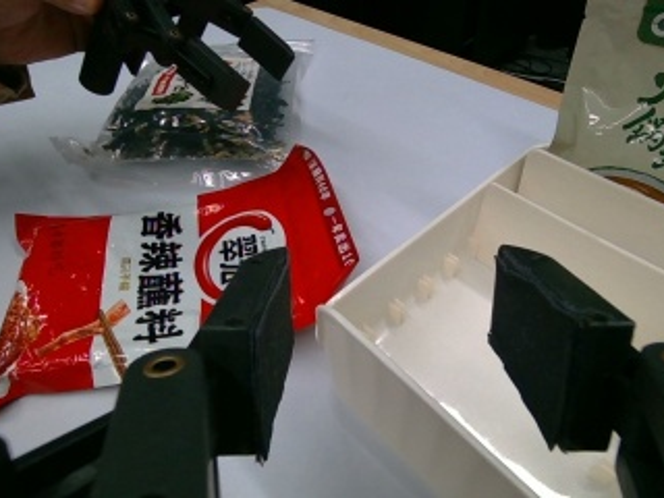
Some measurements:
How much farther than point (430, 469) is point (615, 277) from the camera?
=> Something like 0.046 metres.
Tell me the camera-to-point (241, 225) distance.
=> Approximately 0.323 metres.
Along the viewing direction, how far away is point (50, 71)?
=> Depth: 0.526 metres.
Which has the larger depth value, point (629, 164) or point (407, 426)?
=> Point (629, 164), by depth.
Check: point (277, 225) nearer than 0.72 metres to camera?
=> Yes
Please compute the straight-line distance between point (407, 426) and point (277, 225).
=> Looks like 0.178 metres.
